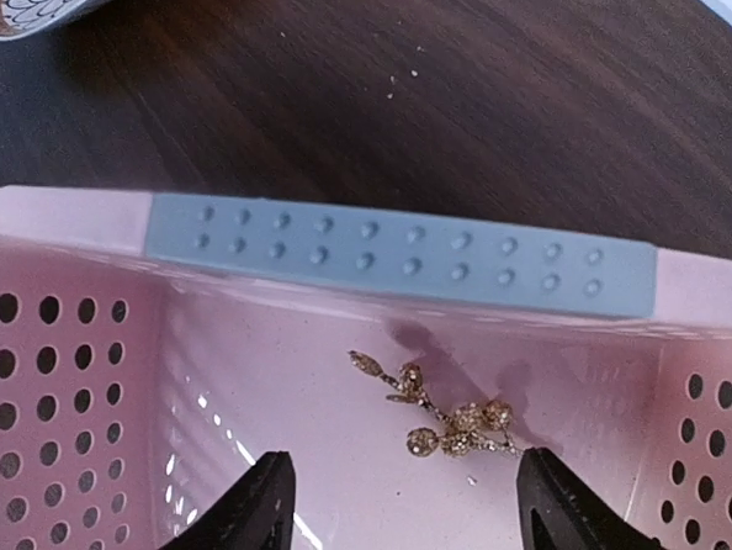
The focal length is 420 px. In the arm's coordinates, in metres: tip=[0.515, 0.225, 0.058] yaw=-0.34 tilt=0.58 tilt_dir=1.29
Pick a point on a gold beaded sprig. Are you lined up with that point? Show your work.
Gold beaded sprig: at (451, 419)
Spot straight below the gripper: (412, 434)
Error right in the picture ≈ 0.013 m
Error up in the picture ≈ 0.006 m
Picture right, in the arm's axes = (cos(yaw), sin(yaw)) = (cos(-0.34), sin(-0.34)) = (0.943, -0.333)
Picture up, in the arm's axes = (-sin(yaw), cos(yaw)) = (0.333, 0.943)
Move = error right × picture right + error up × picture up = 0.013 × (0.943, -0.333) + 0.006 × (0.333, 0.943) = (0.014, 0.001) m
New position = tip + move = (0.515, 0.225) + (0.014, 0.001) = (0.529, 0.226) m
Length of the move = √(0.014² + 0.001²) = 0.014 m
Lined up (within 0.02 m)? 0.014 < 0.02, so yes
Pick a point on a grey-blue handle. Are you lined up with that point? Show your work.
Grey-blue handle: at (394, 257)
Spot straight below the gripper: (412, 434)
Error right in the picture ≈ 0.001 m
Error up in the picture ≈ 0.047 m
Picture right, in the arm's axes = (cos(yaw), sin(yaw)) = (cos(-0.34), sin(-0.34)) = (0.943, -0.333)
Picture up, in the arm's axes = (-sin(yaw), cos(yaw)) = (0.333, 0.943)
Move = error right × picture right + error up × picture up = 0.001 × (0.943, -0.333) + 0.047 × (0.333, 0.943) = (0.017, 0.044) m
New position = tip + move = (0.515, 0.225) + (0.017, 0.044) = (0.532, 0.269) m
Length of the move = √(0.017² + 0.044²) = 0.047 m
Lined up (within 0.02 m)? 0.047 ≥ 0.02, so no
